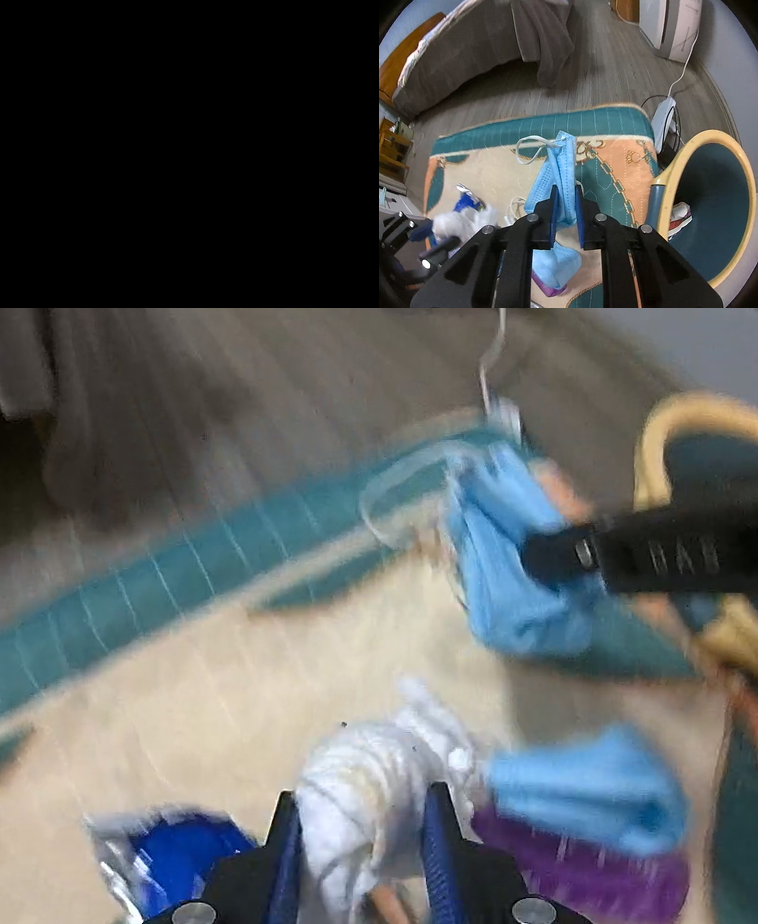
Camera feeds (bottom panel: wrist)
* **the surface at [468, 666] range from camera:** 24.7 centimeters
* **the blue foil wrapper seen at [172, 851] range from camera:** 16.4 centimeters
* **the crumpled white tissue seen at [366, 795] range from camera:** 10.8 centimeters
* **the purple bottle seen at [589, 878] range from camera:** 17.5 centimeters
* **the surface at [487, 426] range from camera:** 34.2 centimeters
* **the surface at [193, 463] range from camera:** 64.1 centimeters
